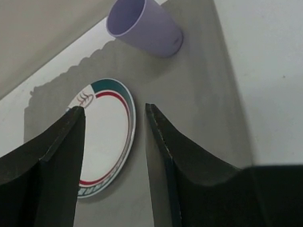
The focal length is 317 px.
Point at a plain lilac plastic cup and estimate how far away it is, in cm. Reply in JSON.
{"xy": [143, 22], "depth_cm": 42.4}
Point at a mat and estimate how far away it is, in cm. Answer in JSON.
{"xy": [212, 109], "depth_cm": 40.2}
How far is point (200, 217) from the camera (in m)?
0.050
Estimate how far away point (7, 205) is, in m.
0.053
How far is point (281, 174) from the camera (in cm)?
3.3
